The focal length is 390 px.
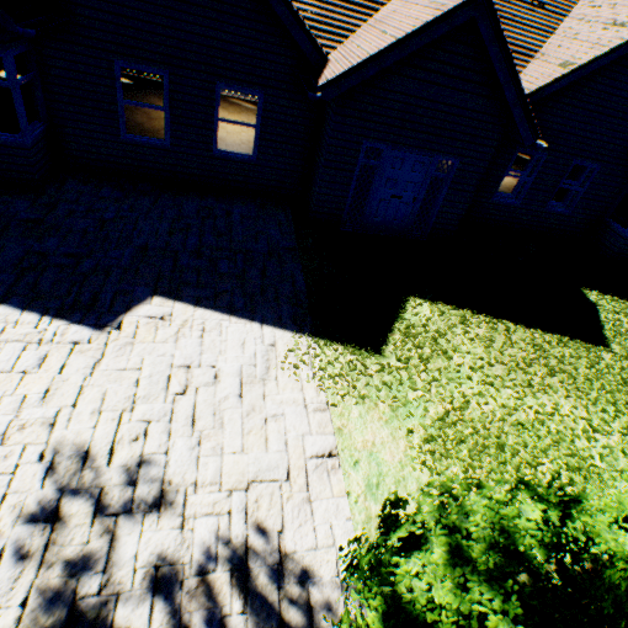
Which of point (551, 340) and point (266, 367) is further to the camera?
point (551, 340)

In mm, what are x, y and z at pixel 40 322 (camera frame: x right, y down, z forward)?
(-3982, 107, 6008)

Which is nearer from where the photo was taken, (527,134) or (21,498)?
(21,498)

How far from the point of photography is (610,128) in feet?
34.4

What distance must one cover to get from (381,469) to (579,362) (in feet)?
17.5

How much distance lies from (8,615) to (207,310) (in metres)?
4.27

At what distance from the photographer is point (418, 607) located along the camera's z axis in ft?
8.88

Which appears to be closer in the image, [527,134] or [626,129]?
[527,134]

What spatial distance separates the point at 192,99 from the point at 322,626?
9.62 m

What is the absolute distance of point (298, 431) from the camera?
17.9 feet

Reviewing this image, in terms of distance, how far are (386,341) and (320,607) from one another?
4.18 metres

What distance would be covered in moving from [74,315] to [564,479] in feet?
25.3

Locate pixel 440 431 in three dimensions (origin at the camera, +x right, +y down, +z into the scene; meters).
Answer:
(1.90, 1.76, 5.86)

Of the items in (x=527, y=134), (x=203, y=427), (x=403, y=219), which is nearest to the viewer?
(x=203, y=427)

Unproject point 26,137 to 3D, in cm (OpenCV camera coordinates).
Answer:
(-558, -346, 791)

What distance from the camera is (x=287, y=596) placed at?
159 inches

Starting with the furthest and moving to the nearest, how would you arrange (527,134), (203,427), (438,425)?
(527,134), (438,425), (203,427)

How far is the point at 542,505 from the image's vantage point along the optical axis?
3.24 meters

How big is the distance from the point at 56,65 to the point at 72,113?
91 centimetres

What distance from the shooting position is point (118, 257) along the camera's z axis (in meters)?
7.47

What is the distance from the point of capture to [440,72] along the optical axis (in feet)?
26.1

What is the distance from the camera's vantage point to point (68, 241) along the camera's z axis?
7523mm

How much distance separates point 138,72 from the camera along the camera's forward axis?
16685 millimetres
